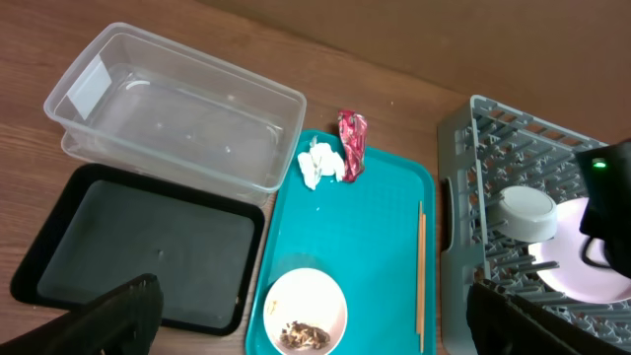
Prompt: After a 700 mm push forward along its pointing axis, is the end effector still shy of the black tray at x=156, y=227? Return a boolean.
Response: false

Prompt: Does the black tray lie on the left-hand or right-hand side of the gripper?
Response: left

Prompt: How far in front of the tool tip does the bowl at x=306, y=300 sit along the gripper's axis, ignoring sideways offset? [millimeters]
Response: about 280 mm

Prompt: what correction lines the end effector up with the bowl at x=306, y=300? horizontal and vertical
[millimeters]
Response: 16 mm to the left, 304 mm down

